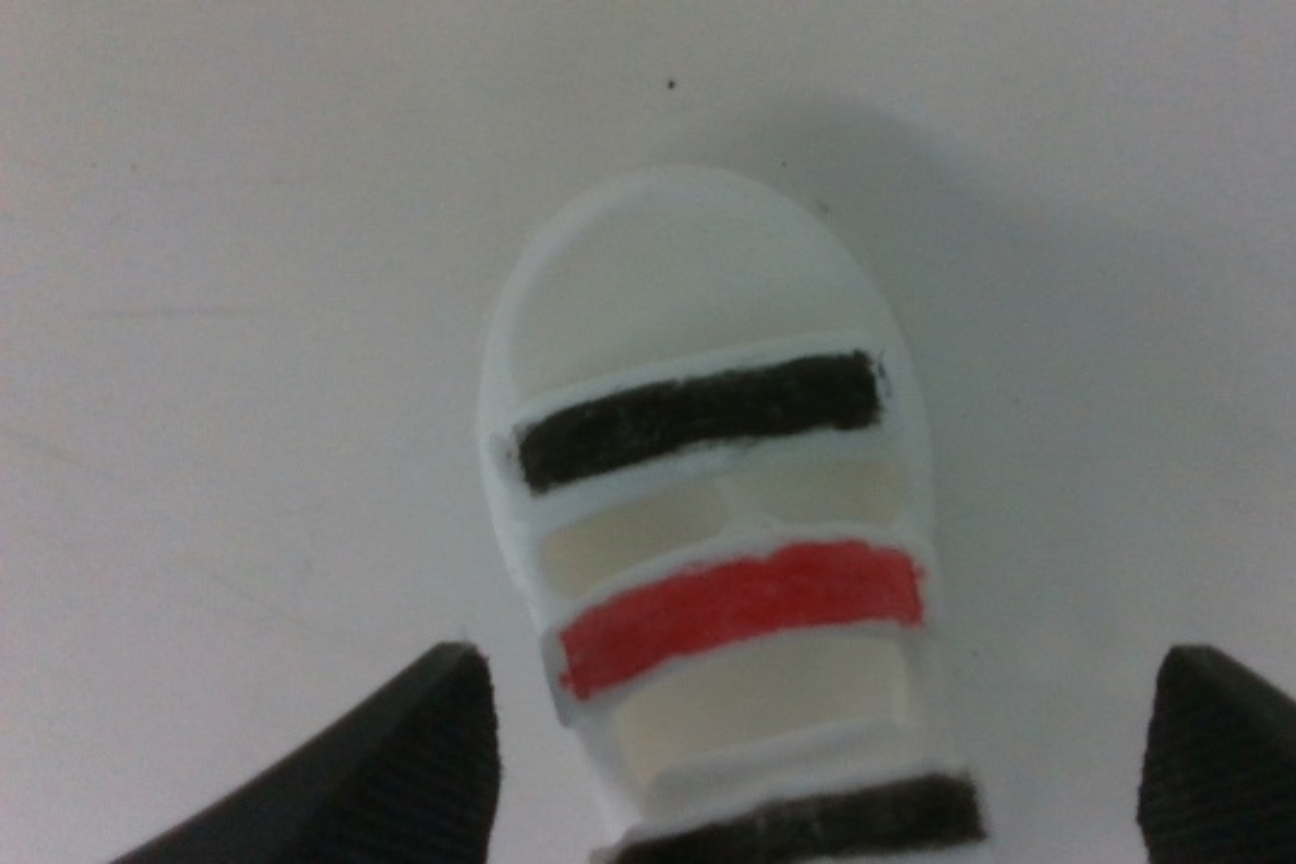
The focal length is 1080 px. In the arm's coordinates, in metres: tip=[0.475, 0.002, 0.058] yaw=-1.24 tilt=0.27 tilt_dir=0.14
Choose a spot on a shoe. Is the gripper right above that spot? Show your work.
Shoe: pixel (716, 565)
Spot straight below the gripper: (821, 693)
Gap right in the image ≈ -0.012 m
Gap up in the image ≈ 0.015 m
Image right, in the arm's axes = (cos(yaw), sin(yaw)) = (cos(-1.24), sin(-1.24)) = (0.325, -0.946)
Image up, in the arm's axes = (-sin(yaw), cos(yaw)) = (0.946, 0.325)
Move = gap right × image right + gap up × image up = -0.012 × (0.325, -0.946) + 0.015 × (0.946, 0.325) = (0.010, 0.016) m
Goal = tip + move = (0.475, 0.002) + (0.010, 0.016) = (0.485, 0.018) m
Distance to move = √(0.010² + 0.016²) = 0.019 m
Lined up (within 0.02 m)? 0.019 < 0.02, so yes
